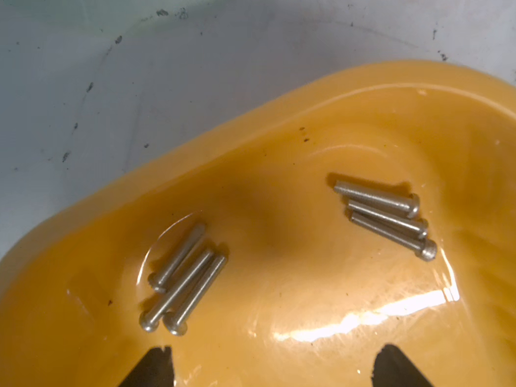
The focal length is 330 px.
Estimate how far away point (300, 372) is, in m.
0.145
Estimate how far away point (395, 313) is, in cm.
14.0
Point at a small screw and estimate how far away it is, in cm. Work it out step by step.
Position in the image: (425, 248)
Edge pixels: (360, 214), (435, 254)
Span in the image = sqrt((435 - 360)^2 + (254 - 214)^2) = 85 px
Actual span ≈ 3.4 cm
Distance from the camera = focal length * actual span / span in the image = 330 * 3.4 / 85 = 13.2 cm
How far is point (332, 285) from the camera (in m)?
0.140
